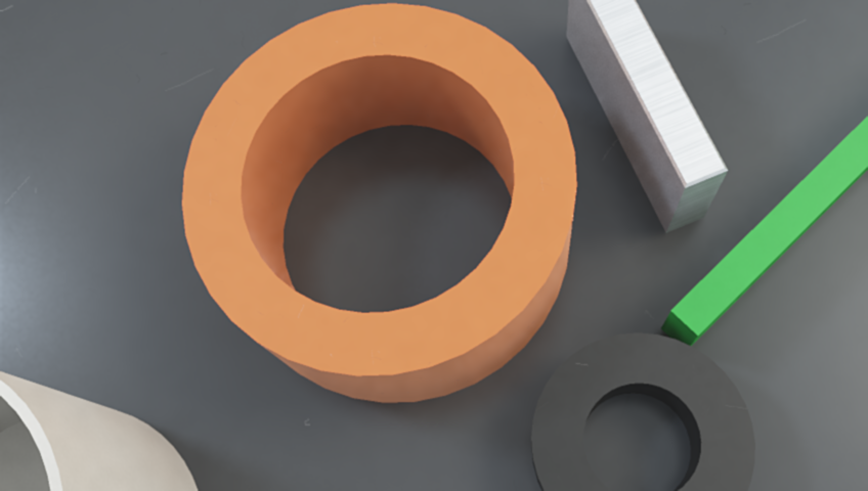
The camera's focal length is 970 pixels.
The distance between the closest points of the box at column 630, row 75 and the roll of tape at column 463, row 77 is 23 millimetres.
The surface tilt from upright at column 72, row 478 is 0°.
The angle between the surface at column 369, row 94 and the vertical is 0°.
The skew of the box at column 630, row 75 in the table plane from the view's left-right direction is 68°.
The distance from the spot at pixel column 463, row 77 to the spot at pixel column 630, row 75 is 48 millimetres.
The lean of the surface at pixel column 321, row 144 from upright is 0°.
